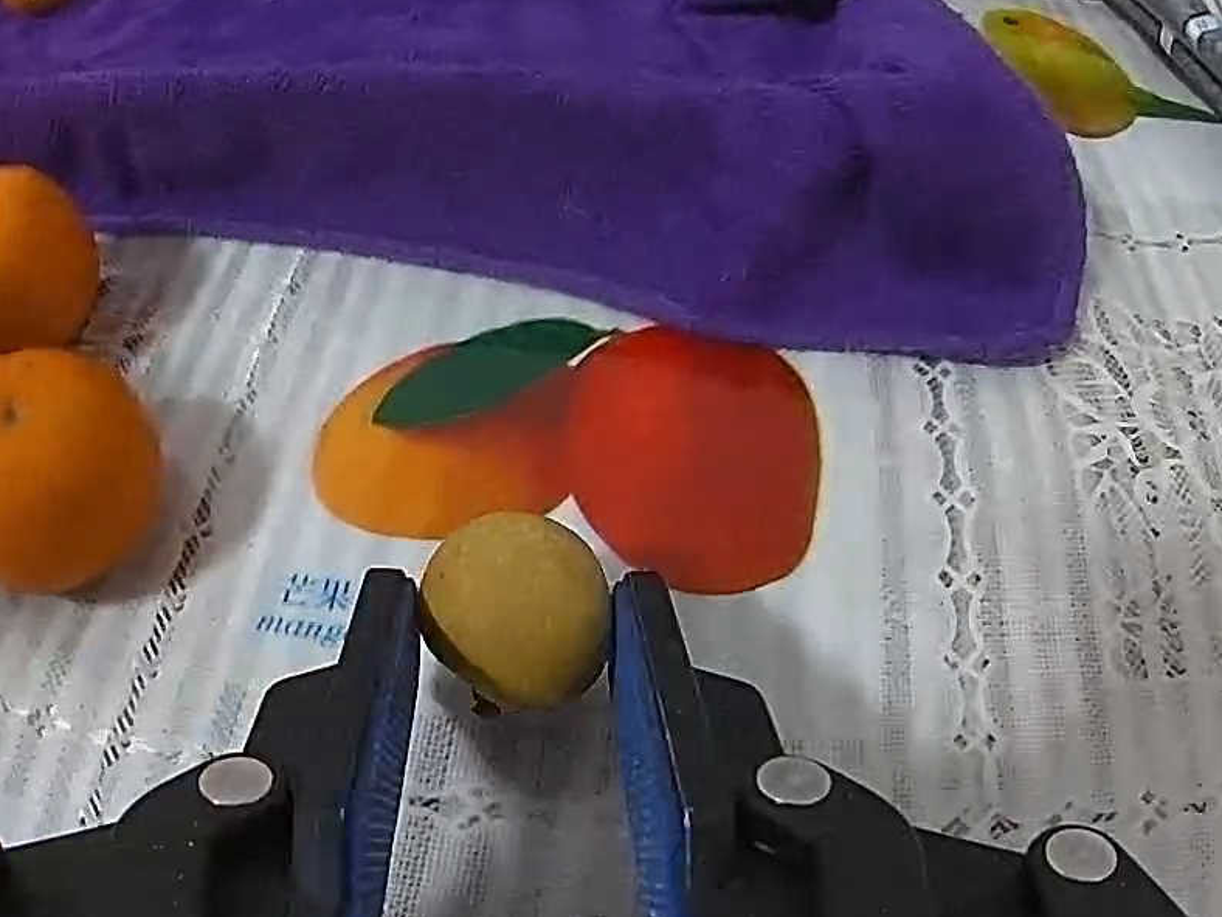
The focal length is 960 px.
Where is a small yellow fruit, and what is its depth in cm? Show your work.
Position in the image: (515, 609)
Opposite edges: (515, 512), (515, 711)
Size in pixels = 711 - 512 = 199 px
Real size ≈ 2.4 cm
Depth = focal length * real size / size in pixels = 960 * 2.4 / 199 = 11.6 cm
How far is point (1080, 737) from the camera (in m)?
0.110
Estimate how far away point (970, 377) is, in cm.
15.5
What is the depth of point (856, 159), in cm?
14.9
